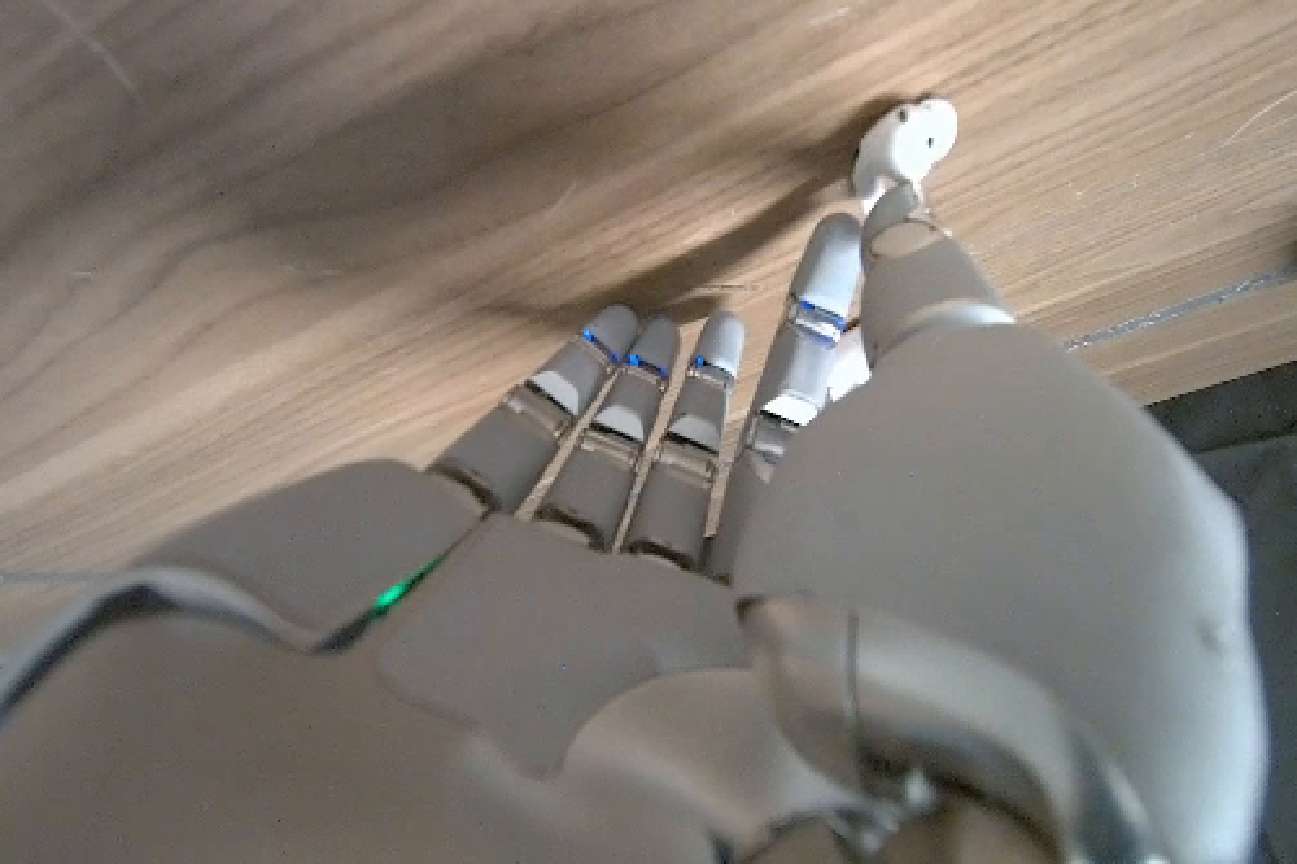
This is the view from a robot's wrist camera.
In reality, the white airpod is 16 mm wide.
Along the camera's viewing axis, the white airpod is 132 mm out.
